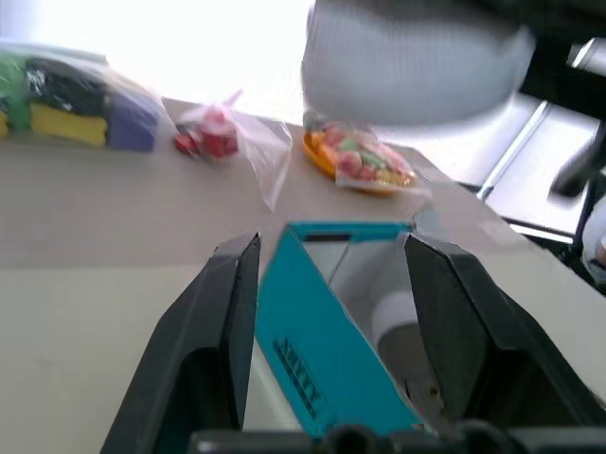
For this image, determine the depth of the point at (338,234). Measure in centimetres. 27.3 cm
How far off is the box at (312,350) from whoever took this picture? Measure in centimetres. 22.5 cm
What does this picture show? A gripper's two dark fingers are in front of an open teal box on a pale tabletop, with clear plastic bags of colourful items further back.
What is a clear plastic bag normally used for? Holding and carrying small items
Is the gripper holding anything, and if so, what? The gripper's fingers are open on either side of the teal box, and it doesn't clearly have hold of anything.
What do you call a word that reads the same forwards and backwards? A palindrome
